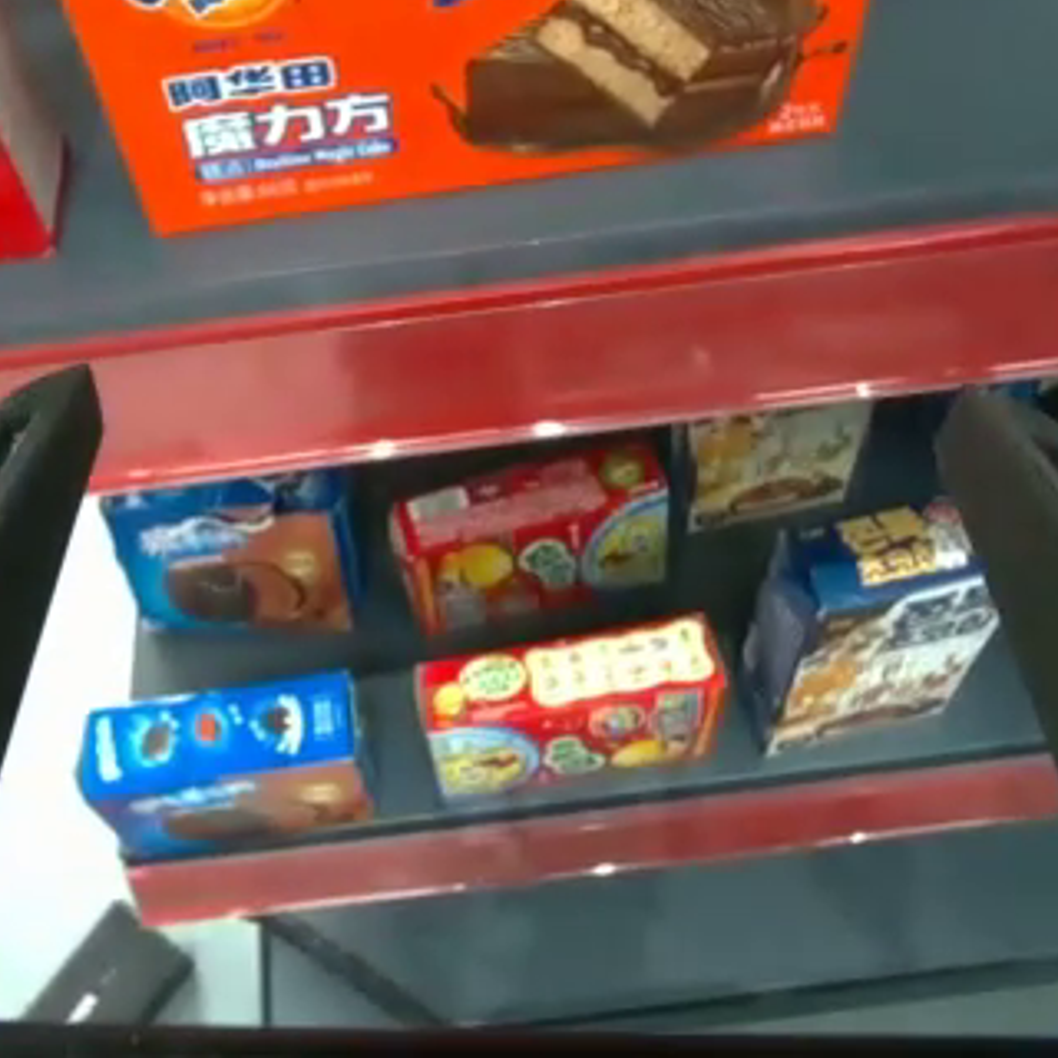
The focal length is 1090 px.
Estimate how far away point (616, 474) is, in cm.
57.9
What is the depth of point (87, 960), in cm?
98.4
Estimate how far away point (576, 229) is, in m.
0.242
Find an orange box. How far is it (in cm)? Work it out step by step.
Location: (378, 34)
Edge pixels: (84, 49), (854, 49)
Apparent size = 854 - 84 = 770 px
Physical size ≈ 16.4 cm
Distance from the camera = focal length * physical size / apparent size = 1090 * 16.4 / 770 = 23.2 cm
